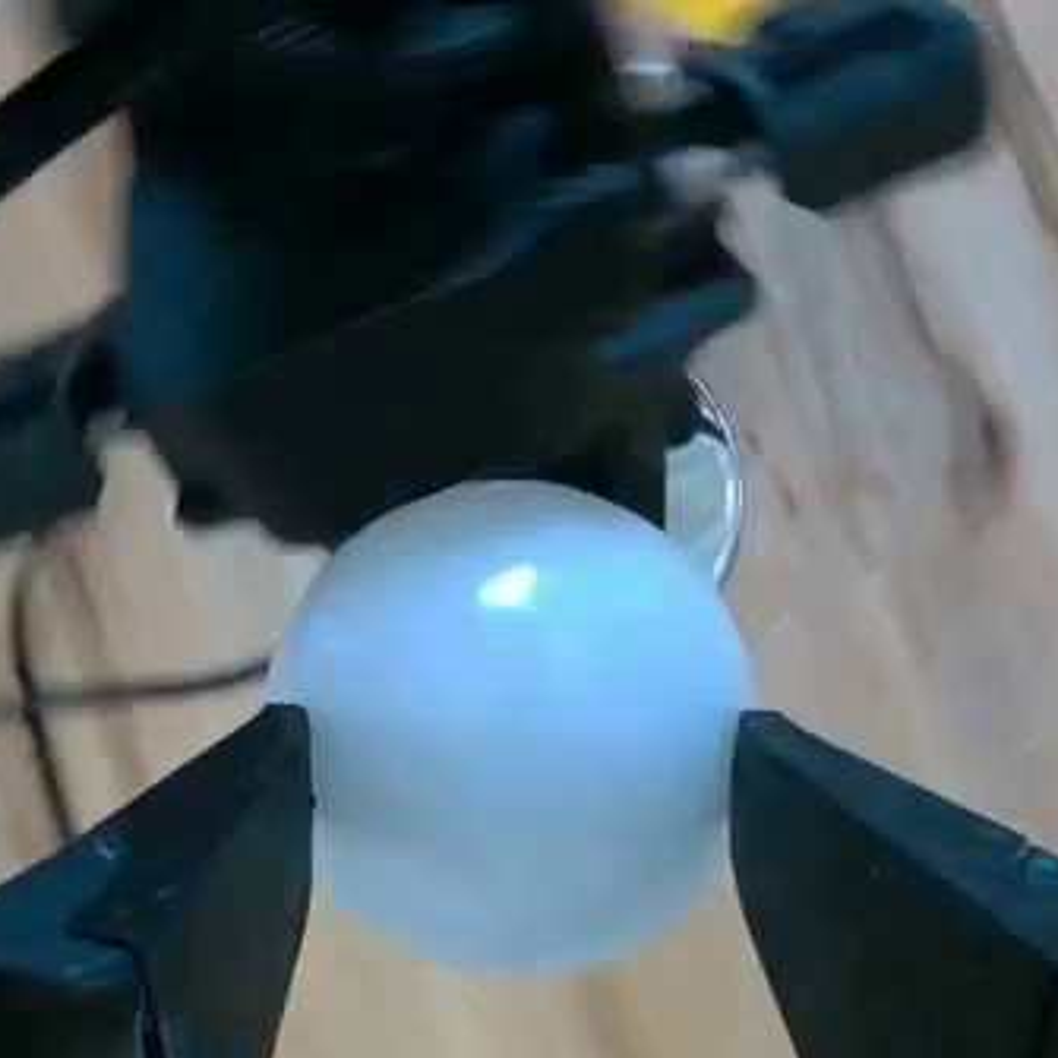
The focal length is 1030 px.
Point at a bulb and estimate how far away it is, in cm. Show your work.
Pixel: (506, 661)
Edge pixels: (456, 487), (589, 965)
Size in the image = √((589 − 456)² + (965 − 487)²) = 496 px
True size ≈ 5.4 cm
Depth = focal length × true size ÷ size in the image = 1030 × 5.4 ÷ 496 = 11.2 cm
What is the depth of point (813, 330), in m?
0.239
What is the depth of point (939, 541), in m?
0.232
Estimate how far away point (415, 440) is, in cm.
11.2
